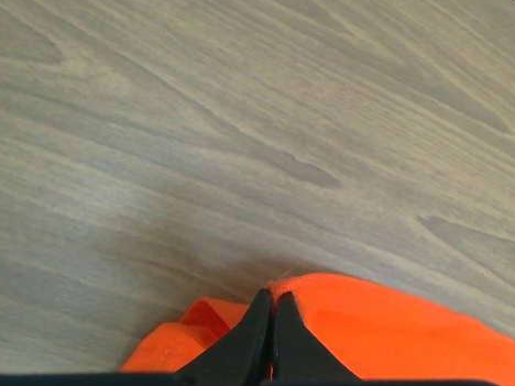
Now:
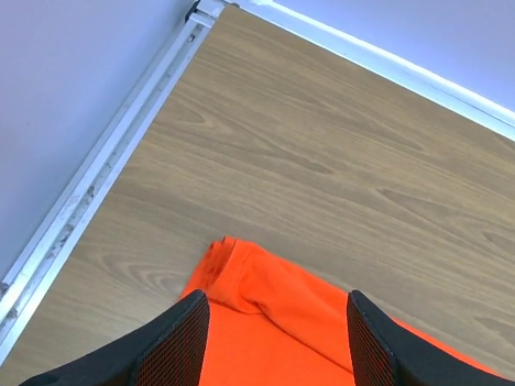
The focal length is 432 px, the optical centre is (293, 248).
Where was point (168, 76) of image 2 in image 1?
out of view
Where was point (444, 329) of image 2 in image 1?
out of view
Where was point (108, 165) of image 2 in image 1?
out of view
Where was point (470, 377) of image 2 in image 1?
on the gripper
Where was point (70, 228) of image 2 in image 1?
out of view
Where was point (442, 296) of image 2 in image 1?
out of view
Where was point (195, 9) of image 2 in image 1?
out of view
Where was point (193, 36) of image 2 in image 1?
out of view
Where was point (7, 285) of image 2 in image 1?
out of view
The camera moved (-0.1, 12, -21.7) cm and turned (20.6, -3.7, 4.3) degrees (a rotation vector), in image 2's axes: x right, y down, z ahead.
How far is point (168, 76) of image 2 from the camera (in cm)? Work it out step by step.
Match in image 1: out of view, so can't triangulate
Estimated depth ≈ 44.5 cm
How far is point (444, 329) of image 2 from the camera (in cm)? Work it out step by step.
Match in image 1: out of view, so can't triangulate
Estimated depth ≈ 40.3 cm
